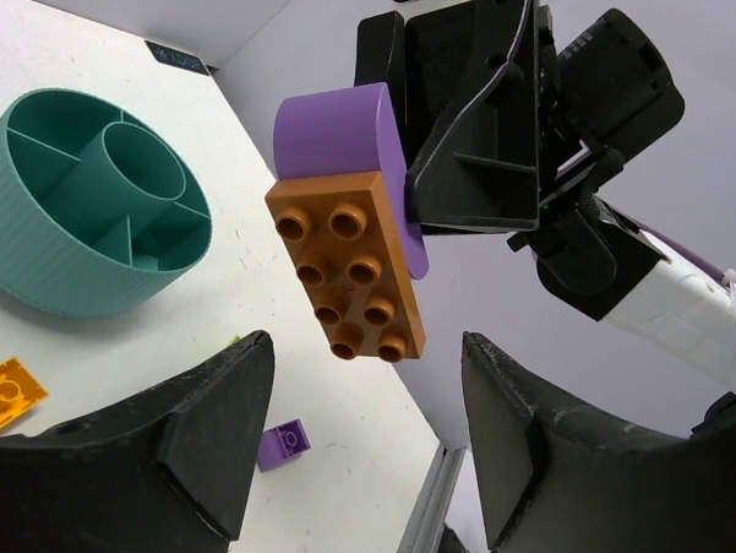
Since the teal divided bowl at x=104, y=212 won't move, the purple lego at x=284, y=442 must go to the left in the image to meet it.
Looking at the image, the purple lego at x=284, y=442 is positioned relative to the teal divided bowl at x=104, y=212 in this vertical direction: down.
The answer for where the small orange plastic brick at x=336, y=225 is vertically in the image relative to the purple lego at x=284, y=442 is up.
